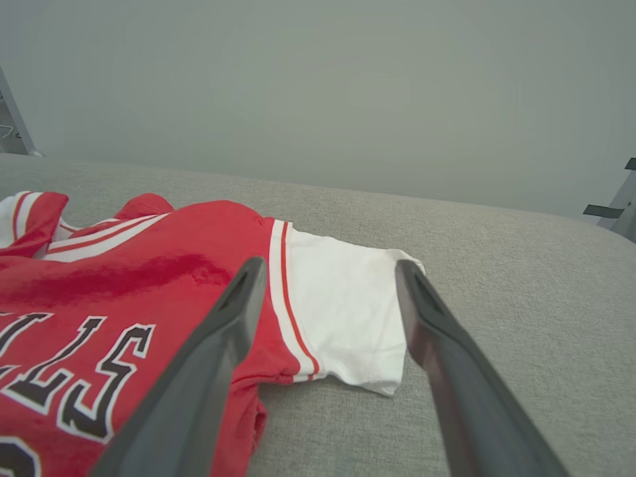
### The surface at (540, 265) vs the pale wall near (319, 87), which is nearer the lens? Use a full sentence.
In this photo, of the surface at (540, 265) and the pale wall near (319, 87), the one closer to the camera is the surface at (540, 265).

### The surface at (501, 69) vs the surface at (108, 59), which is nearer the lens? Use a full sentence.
In this photo, of the surface at (501, 69) and the surface at (108, 59), the one closer to the camera is the surface at (501, 69).

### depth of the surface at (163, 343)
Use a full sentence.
Seen from the camera, the surface at (163, 343) lies at a depth of 16 centimeters.

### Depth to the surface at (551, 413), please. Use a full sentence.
In camera coordinates, the surface at (551, 413) has a depth of 18 centimeters.

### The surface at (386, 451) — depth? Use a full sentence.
Seen from the camera, the surface at (386, 451) lies at a depth of 16 centimeters.

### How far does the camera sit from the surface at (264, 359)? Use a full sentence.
Relative to the camera, the surface at (264, 359) sits at a depth of 16 centimeters.

